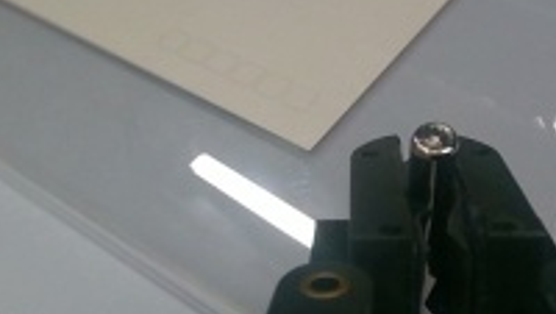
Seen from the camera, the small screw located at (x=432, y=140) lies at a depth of 94mm.
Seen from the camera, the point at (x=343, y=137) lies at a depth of 172mm.
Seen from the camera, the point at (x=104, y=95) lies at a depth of 196mm.
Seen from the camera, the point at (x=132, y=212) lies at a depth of 165mm.
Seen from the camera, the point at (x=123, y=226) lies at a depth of 163mm.
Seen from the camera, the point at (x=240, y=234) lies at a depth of 156mm.
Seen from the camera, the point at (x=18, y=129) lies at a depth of 191mm.
